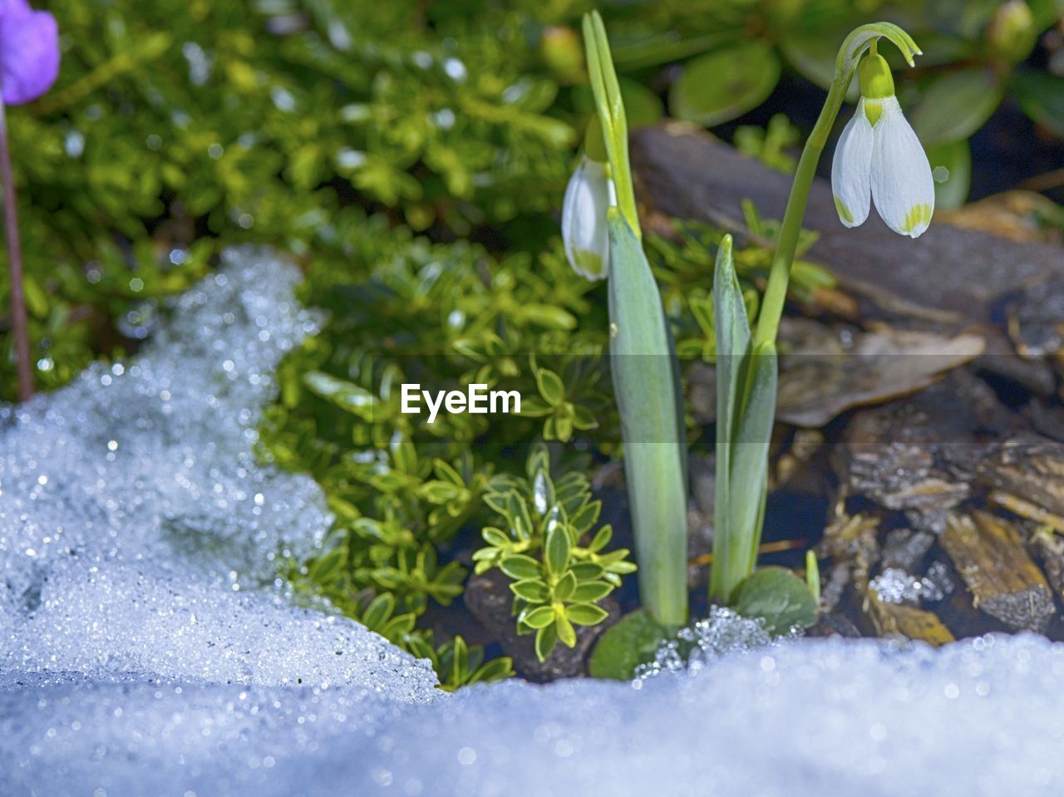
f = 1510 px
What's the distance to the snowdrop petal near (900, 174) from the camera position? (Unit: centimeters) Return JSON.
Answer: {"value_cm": 23.7}
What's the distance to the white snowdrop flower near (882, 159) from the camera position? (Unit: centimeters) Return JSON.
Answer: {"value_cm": 23.7}
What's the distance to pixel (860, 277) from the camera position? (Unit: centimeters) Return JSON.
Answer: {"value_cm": 36.4}
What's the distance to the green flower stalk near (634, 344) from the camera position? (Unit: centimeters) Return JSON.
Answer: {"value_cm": 26.7}
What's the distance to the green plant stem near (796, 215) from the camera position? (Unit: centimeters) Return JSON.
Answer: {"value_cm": 25.4}
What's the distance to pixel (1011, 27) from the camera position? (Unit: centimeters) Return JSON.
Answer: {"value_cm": 39.0}
